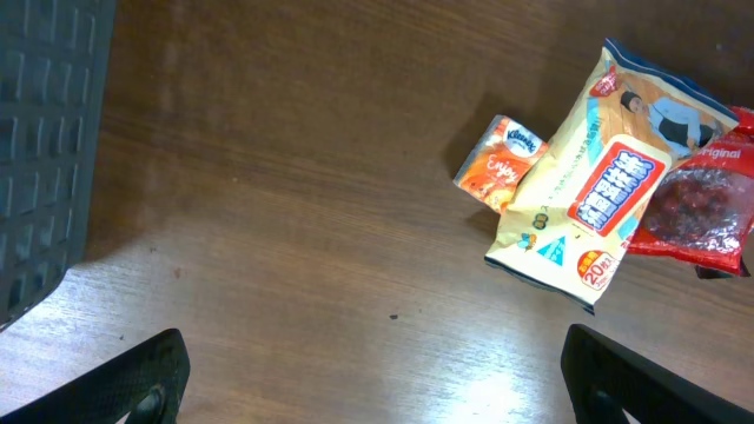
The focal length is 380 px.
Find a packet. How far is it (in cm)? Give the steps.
Position in the image: (645, 118)
Edges: (548, 289), (674, 76)
Apparent size = √((674 - 548)² + (289 - 76)²) = 247 px
Physical size ≈ 21.1 cm
Distance = focal length × physical size / apparent size = 380 × 21.1 / 247 = 32.5 cm
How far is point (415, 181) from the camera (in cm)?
36.6
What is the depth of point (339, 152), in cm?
35.5
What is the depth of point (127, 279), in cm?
36.5
